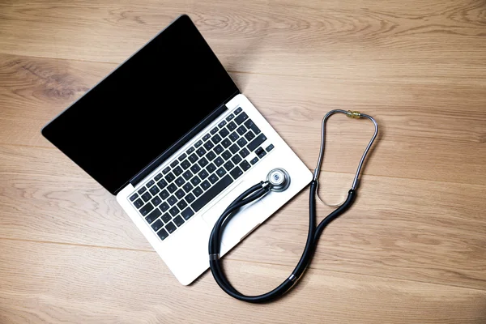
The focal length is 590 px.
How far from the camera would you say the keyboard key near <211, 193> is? 113.6cm.
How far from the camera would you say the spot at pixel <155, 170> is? 115.4cm.
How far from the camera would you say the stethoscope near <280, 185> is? 112.2cm.
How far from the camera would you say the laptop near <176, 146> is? 115.4cm.
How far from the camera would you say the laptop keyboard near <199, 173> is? 114.3cm.
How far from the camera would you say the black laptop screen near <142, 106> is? 106.9cm.
